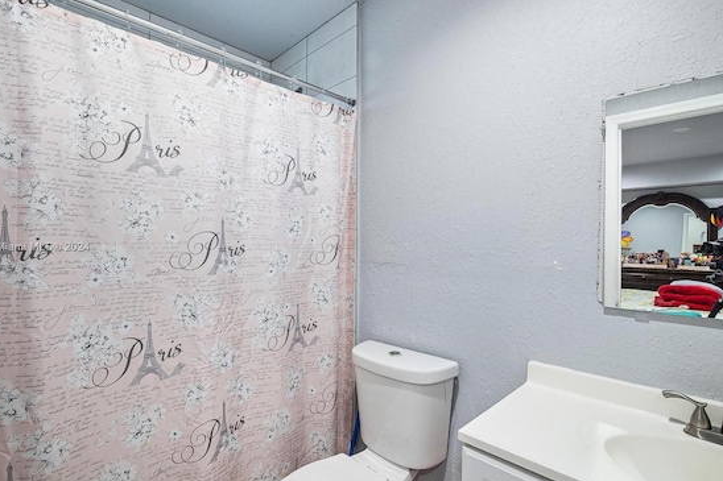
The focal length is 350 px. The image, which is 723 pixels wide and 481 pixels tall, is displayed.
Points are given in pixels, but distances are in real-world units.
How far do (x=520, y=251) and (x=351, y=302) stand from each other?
789mm

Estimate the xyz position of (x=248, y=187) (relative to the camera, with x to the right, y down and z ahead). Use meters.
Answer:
(-0.42, -0.19, 1.28)

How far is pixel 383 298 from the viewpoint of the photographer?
1.56 metres

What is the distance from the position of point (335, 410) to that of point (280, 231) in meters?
0.87

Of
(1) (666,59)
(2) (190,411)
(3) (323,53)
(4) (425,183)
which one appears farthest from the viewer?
(3) (323,53)

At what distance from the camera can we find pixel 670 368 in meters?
0.92

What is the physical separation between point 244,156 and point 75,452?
1.03 metres

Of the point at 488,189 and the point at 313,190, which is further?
the point at 313,190

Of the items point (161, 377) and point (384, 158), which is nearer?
point (161, 377)

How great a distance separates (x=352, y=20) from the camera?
167 cm

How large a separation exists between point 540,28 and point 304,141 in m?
0.89

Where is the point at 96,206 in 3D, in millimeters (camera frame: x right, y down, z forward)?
(-749, -96, 951)

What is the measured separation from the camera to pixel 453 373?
1.25 m

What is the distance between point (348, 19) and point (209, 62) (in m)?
0.83

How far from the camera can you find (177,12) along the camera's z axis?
67.7 inches

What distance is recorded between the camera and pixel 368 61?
1633mm

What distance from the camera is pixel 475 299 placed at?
4.13 feet

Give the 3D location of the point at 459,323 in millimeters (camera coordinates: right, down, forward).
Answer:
(357, 306, 1298)

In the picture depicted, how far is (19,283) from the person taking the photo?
2.72 feet

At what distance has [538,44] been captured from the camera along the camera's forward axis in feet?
3.73

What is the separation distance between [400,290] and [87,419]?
1.13 metres

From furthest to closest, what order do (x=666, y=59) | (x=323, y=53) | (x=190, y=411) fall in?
(x=323, y=53), (x=190, y=411), (x=666, y=59)
